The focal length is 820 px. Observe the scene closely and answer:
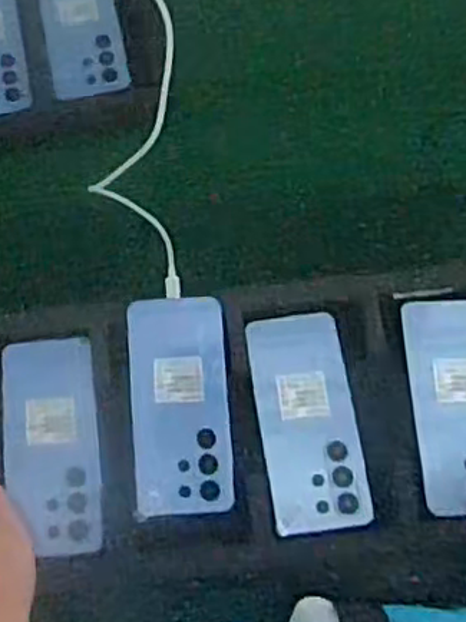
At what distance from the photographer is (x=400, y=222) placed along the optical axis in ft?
2.370

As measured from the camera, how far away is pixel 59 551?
667 mm

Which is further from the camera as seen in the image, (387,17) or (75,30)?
(75,30)

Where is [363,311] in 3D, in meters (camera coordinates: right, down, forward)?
(0.109, -0.002, 0.717)

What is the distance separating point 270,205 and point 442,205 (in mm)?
150

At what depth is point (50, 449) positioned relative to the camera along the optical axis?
0.682 metres

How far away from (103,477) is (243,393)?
0.132 meters

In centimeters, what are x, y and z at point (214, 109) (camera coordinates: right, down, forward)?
(-1.6, -17.1, 68.1)

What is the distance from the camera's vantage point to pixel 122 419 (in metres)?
0.684

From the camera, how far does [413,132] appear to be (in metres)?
0.717

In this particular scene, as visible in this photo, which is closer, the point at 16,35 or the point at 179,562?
the point at 179,562

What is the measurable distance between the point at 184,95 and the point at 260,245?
0.144m

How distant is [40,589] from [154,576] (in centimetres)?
8.8

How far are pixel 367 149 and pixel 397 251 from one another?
9.2cm

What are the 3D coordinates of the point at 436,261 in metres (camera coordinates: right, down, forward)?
(0.173, -0.045, 0.723)

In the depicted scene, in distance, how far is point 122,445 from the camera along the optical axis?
68.2 cm

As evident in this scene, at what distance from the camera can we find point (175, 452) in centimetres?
68.4

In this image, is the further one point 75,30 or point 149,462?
point 75,30

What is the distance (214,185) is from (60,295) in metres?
0.162

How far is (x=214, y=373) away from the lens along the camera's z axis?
2.265 ft

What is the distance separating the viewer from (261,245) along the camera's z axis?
0.707 metres
